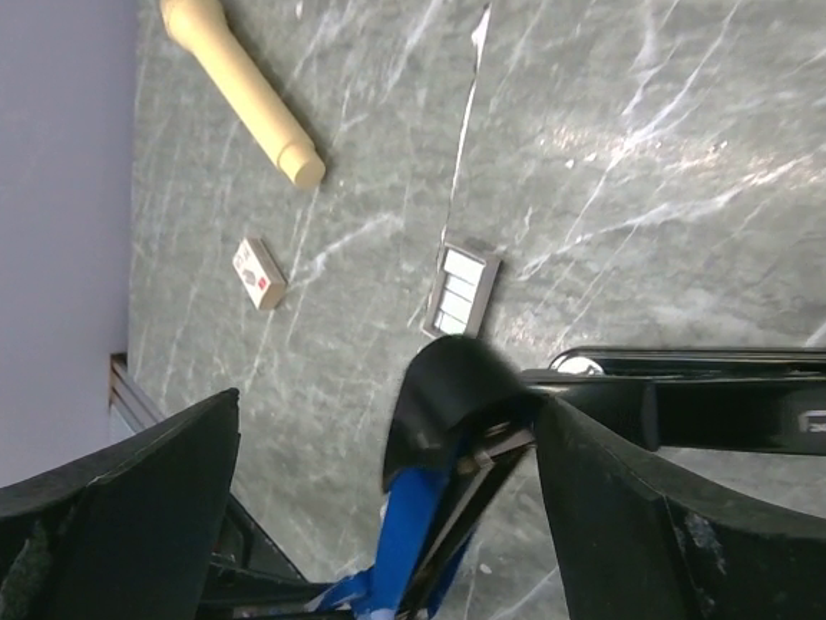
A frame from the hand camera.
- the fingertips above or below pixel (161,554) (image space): above
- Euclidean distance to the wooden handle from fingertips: 0.289 m
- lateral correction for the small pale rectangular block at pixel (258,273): 0.112 m left
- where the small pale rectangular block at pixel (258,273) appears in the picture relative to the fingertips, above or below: above
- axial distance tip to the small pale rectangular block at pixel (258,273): 0.241 m
